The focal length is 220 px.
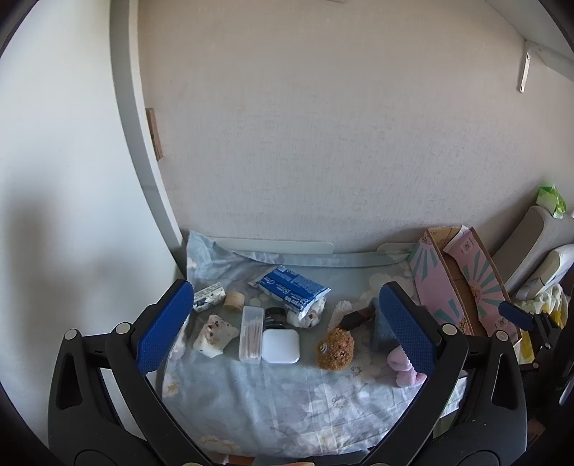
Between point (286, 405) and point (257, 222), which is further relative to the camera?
point (257, 222)

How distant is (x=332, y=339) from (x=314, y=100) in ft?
1.19

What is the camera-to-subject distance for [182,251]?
42.4 centimetres

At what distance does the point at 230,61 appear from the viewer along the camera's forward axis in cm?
24.2

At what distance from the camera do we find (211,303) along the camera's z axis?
1.270 ft

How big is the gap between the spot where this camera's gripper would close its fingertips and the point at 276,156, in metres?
0.27

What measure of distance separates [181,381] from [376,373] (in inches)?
13.45

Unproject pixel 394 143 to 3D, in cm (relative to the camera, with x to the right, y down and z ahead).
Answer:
(17.0, -13.3, 29.6)

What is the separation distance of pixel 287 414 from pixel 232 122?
0.47 meters

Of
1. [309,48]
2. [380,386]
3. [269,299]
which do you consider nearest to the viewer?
[309,48]

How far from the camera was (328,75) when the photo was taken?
248 mm

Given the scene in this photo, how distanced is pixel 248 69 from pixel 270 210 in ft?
0.86

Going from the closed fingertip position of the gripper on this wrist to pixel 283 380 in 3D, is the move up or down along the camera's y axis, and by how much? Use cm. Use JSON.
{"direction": "down", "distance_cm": 21.7}

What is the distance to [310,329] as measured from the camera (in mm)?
377

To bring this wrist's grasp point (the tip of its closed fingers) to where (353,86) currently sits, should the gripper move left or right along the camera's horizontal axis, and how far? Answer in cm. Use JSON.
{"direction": "right", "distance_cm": 9.6}

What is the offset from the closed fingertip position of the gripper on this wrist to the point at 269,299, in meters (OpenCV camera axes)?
(-0.031, 0.104, 0.288)

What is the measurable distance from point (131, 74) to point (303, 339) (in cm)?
51.0

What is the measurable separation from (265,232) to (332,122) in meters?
0.26

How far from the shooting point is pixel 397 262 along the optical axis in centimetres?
46.6

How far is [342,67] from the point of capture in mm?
236

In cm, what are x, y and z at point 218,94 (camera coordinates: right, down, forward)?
(-10.1, -20.4, 27.8)

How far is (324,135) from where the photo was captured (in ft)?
1.02

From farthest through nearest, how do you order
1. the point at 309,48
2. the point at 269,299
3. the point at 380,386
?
the point at 269,299, the point at 380,386, the point at 309,48

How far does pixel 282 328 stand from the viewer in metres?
0.37

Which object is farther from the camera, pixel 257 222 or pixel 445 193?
pixel 257 222

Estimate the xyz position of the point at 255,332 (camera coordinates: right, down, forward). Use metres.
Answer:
(-0.051, 0.176, 0.344)

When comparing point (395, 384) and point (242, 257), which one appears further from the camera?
point (242, 257)
